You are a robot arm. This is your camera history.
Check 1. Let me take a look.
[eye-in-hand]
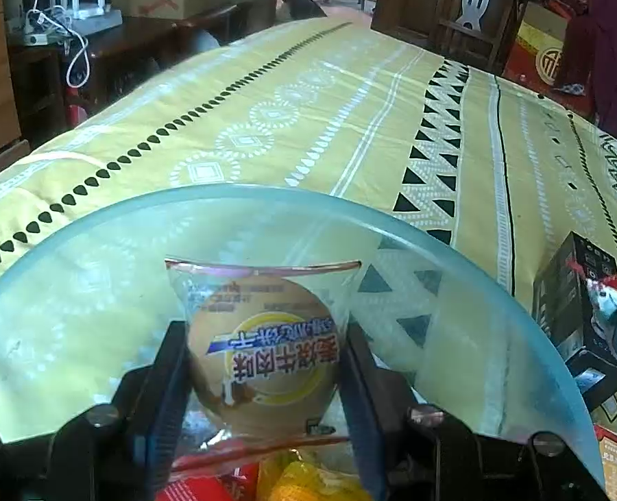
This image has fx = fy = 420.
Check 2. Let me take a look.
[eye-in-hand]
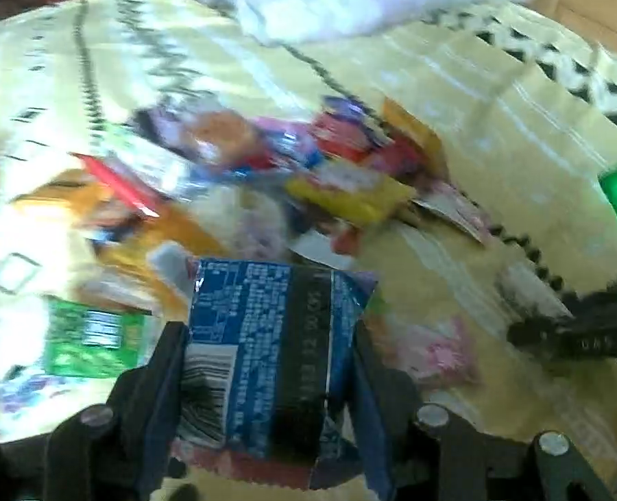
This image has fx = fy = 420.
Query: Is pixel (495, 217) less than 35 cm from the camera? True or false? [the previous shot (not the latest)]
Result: False
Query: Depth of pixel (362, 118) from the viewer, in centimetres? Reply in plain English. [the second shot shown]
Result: The camera sees pixel (362, 118) at a depth of 48.8 cm.
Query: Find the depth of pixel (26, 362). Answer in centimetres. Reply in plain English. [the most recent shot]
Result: By my estimate, pixel (26, 362) is 22.7 cm from the camera.
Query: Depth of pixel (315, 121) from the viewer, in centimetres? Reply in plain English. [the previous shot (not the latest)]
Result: The camera sees pixel (315, 121) at a depth of 61.2 cm.
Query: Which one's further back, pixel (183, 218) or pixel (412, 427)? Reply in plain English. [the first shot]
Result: In terms of distance to the camera, between pixel (183, 218) and pixel (412, 427) the larger belongs to pixel (183, 218).
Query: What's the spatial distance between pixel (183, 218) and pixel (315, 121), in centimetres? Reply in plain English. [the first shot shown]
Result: The estimated distance from pixel (315, 121) to pixel (183, 218) is 39.7 cm.
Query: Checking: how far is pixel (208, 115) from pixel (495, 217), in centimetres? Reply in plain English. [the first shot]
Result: The distance of pixel (208, 115) from pixel (495, 217) is about 43.0 cm.
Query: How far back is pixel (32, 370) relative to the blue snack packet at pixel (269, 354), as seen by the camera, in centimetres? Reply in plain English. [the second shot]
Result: The front-to-back separation from the blue snack packet at pixel (269, 354) back to pixel (32, 370) is 12.5 cm.
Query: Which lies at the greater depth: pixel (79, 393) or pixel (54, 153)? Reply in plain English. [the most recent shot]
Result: Between pixel (54, 153) and pixel (79, 393), the one that lies farther from the camera is pixel (54, 153).
